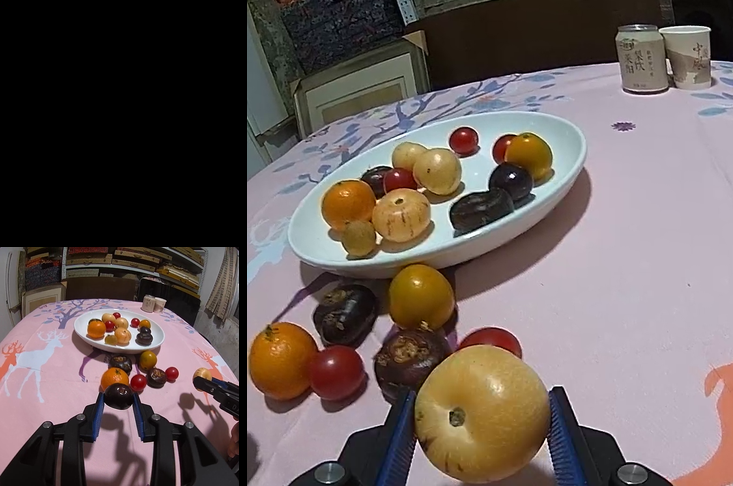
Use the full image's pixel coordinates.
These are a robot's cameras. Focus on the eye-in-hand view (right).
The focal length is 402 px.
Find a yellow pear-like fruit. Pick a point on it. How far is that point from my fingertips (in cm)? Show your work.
Where the fingertips would meet: at (486, 407), depth ≈ 12.9 cm
Yellow pear-like fruit: at (482, 414), depth ≈ 10.4 cm
Ahead = object depth - fingertip depth = 10.4 - 12.9 = -2.5 cm
Right of the fingertips ≈ -0.1 cm
Down from the fingertips ≈ -0.5 cm
Distance = √(ahead² + right² + down²) = √((-2.5)² + (-0.1)² + (-0.5)²) = 2.6 cm
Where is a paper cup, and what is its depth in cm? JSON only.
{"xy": [689, 57], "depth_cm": 39.8}
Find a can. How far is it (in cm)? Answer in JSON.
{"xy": [642, 59], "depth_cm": 41.5}
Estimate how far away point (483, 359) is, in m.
0.111
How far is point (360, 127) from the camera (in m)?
0.619
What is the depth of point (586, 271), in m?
0.233
